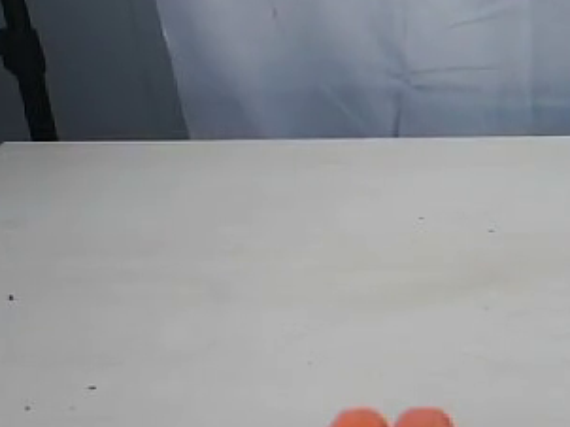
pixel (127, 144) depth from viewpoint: 29 inches
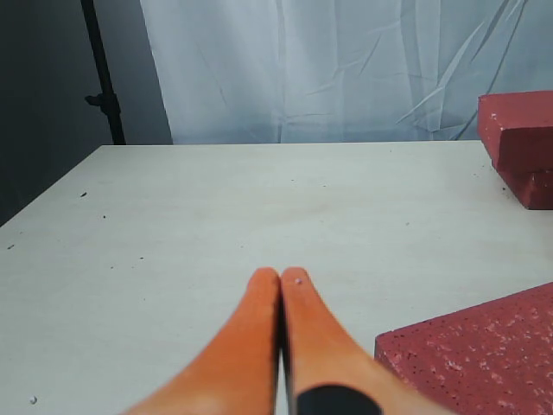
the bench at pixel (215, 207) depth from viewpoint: 21 inches
